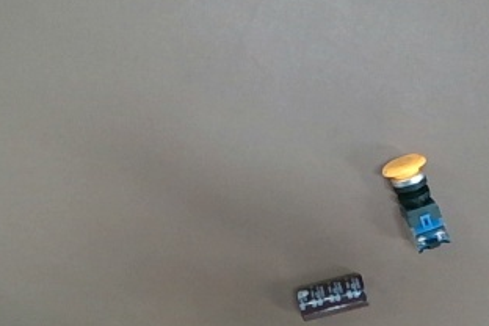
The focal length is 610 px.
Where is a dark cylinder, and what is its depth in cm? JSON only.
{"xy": [333, 297], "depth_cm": 54.2}
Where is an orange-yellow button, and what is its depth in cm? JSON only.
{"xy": [417, 199], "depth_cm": 52.0}
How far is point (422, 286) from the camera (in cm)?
56.2
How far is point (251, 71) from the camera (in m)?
0.545
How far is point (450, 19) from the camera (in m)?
0.530
